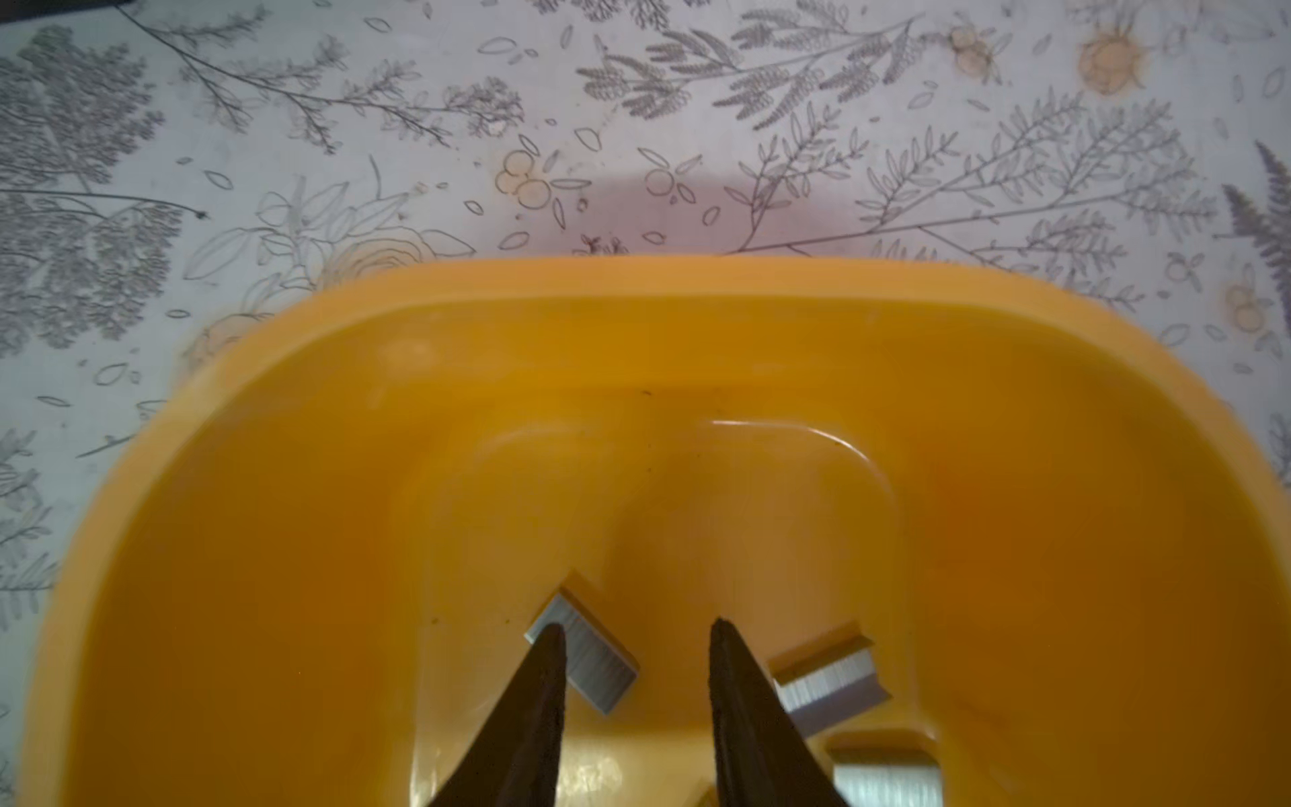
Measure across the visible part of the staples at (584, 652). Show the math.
True size ≈ 2.8 cm
Endpoints: (542, 608), (625, 694)
Size in the image = sqrt((625 - 542)^2 + (694 - 608)^2) = 120 px
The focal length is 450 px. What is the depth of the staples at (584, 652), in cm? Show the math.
Distance = focal length * true size / size in the image = 450 * 2.8 / 120 = 10.5 cm
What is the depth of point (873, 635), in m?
0.117
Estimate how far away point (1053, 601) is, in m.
0.088
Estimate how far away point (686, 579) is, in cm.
11.7
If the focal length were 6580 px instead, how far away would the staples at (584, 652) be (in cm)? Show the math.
Distance = focal length * true size / size in the image = 6580 * 2.8 / 120 = 153.5 cm
